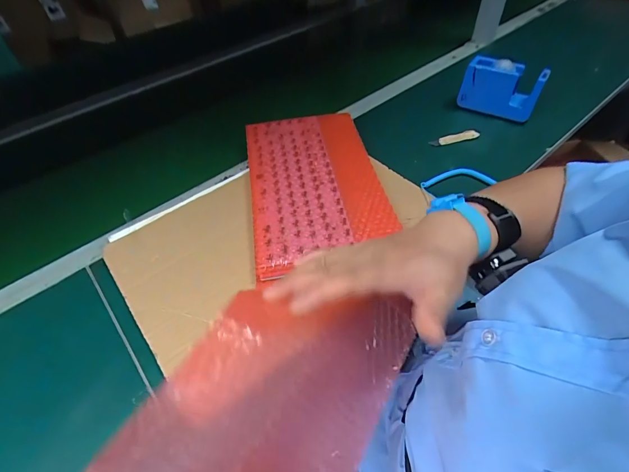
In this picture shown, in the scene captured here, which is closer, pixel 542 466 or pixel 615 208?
pixel 542 466

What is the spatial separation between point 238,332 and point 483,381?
165 mm

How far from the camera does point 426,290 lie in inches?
9.90

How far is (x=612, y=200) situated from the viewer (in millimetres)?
298

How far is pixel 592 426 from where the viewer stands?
0.557 ft

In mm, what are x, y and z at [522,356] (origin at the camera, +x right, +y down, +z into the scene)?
(134, 78, 215)

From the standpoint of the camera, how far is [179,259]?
444 millimetres

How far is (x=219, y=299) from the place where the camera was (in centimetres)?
40.0

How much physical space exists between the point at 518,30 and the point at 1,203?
1316 mm

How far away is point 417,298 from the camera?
249 mm

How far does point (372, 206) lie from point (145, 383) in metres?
0.336

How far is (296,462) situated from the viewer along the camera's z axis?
9.51 inches

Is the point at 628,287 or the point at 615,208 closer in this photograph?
the point at 628,287

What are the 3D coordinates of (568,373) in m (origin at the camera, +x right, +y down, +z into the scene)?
(0.147, 0.080, 0.194)

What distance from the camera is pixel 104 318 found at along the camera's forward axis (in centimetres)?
39.4

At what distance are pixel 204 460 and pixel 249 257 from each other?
10.27 inches

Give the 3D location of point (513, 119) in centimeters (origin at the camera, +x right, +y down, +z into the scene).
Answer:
(35.8, -20.8, 60.2)

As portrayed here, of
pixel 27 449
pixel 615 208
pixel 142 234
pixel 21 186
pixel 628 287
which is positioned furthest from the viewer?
pixel 21 186

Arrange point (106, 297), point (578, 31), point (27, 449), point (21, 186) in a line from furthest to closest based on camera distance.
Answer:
point (578, 31), point (21, 186), point (106, 297), point (27, 449)

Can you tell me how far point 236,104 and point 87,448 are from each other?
37.76 inches

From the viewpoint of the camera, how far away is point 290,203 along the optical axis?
46.0cm

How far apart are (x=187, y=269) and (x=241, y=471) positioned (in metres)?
0.272

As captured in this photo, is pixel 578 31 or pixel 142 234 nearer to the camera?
pixel 142 234
